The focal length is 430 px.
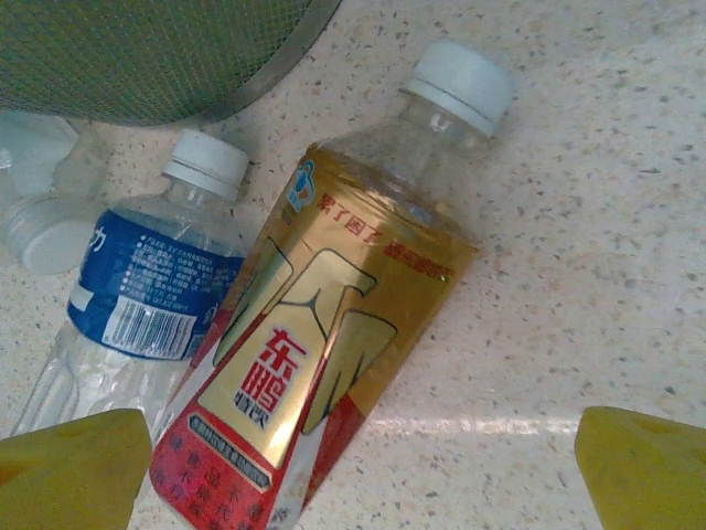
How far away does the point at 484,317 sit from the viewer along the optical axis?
16.8 cm

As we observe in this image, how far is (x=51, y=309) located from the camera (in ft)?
0.867

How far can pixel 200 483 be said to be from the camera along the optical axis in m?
0.147

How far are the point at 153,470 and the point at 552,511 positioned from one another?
15.3 centimetres

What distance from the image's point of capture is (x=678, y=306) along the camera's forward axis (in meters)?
0.143

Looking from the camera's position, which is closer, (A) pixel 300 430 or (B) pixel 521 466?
(A) pixel 300 430

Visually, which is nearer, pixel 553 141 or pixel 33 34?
pixel 33 34

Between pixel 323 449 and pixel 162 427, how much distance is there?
0.064 metres

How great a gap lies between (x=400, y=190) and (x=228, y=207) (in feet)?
0.332

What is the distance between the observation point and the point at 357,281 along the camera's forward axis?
4.58 inches

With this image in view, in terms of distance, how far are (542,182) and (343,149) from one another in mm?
76

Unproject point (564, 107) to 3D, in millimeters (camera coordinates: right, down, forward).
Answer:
(72, -56, 147)

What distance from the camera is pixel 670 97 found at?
136 millimetres

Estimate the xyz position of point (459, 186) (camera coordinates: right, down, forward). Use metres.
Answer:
(0.040, -0.032, 0.164)

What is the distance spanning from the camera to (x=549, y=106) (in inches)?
5.87

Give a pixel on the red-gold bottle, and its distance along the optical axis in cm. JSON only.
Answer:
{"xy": [320, 364], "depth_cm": 12.4}

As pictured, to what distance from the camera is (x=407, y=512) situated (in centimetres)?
19.3

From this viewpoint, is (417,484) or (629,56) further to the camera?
(417,484)
